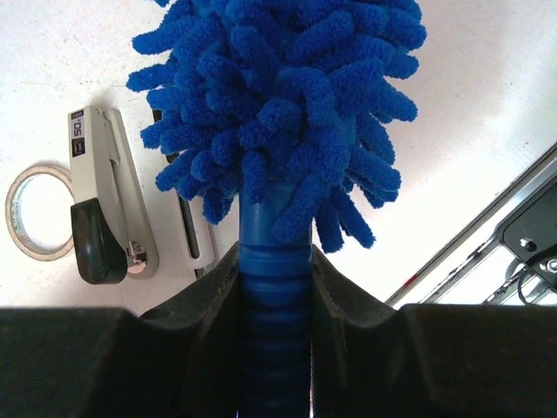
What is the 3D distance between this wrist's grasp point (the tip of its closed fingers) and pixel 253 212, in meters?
0.044

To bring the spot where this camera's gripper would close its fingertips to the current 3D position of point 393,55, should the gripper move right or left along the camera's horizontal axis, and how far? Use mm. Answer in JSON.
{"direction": "right", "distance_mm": 37}

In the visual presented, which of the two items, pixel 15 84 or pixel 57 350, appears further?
pixel 15 84

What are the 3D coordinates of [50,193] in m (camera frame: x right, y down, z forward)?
(-0.222, -0.014, 0.329)

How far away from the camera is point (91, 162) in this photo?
0.874 feet

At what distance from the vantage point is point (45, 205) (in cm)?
33.2

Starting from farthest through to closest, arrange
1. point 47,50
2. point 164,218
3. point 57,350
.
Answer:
1. point 47,50
2. point 164,218
3. point 57,350

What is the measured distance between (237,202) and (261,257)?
17.9cm

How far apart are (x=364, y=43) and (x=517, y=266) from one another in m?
0.219

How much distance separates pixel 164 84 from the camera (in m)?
0.110

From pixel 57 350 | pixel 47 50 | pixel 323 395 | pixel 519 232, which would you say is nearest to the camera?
pixel 57 350

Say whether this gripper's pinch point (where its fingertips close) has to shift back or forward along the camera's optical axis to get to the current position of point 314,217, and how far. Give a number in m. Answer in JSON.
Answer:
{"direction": "back", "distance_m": 0.037}

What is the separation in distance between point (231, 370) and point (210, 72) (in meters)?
0.081

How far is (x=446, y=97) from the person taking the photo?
0.242 meters

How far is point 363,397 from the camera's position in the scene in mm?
60

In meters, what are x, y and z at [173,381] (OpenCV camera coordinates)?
(-0.016, 0.026, 0.051)

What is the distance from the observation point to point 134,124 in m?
0.304

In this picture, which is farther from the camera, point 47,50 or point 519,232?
point 47,50

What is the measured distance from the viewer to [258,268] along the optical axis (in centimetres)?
10.9

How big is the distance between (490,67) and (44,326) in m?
0.285

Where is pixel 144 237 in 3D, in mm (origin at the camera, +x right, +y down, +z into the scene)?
(-118, 25, 299)

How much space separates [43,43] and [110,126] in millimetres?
119

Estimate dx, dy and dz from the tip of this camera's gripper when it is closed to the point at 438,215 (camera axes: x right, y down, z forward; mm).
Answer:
(118, -13, 99)

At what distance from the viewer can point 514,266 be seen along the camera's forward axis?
23.9cm

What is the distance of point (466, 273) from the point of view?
247mm

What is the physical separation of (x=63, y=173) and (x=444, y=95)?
33.0cm

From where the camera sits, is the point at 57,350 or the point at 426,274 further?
the point at 426,274
